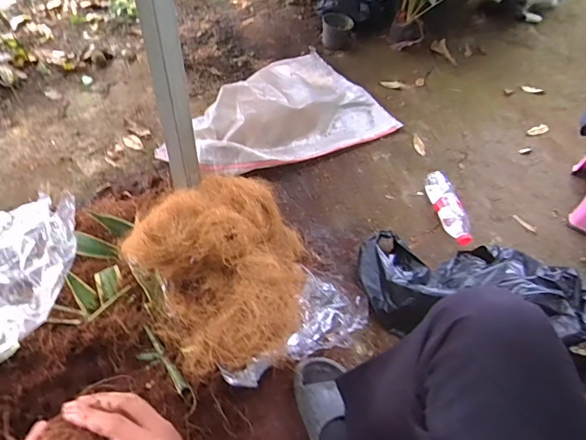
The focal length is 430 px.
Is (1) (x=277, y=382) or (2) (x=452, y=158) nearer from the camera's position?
(1) (x=277, y=382)

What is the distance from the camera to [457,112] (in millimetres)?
1541

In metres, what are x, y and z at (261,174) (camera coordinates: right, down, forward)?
(-0.093, -0.131, 1.246)

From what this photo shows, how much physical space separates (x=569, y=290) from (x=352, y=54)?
1254mm

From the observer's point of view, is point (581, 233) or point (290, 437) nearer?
point (290, 437)

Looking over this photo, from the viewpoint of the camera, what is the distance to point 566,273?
862mm

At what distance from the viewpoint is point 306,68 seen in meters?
1.595

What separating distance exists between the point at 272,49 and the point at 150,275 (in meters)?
1.205

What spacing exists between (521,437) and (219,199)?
2.144ft

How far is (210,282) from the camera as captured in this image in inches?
32.71

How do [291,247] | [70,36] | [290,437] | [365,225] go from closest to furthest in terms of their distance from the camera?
[290,437]
[291,247]
[365,225]
[70,36]

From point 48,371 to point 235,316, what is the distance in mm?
354

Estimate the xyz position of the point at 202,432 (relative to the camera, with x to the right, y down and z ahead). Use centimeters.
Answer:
(-15.8, 36.9, 74.5)

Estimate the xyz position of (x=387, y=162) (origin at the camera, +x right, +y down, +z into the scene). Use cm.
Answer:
(28.2, -17.2, 133.7)

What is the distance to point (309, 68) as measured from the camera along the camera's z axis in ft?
5.245

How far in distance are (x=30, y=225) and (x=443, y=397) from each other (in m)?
0.918

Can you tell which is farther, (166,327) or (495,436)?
(166,327)

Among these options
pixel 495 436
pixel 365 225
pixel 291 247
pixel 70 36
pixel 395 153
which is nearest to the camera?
pixel 495 436

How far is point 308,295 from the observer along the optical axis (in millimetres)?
983

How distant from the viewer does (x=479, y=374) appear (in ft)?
1.416

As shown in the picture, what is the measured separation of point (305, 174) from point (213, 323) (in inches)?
23.78

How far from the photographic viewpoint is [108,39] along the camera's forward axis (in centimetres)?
166.4

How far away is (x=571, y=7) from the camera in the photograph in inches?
86.50
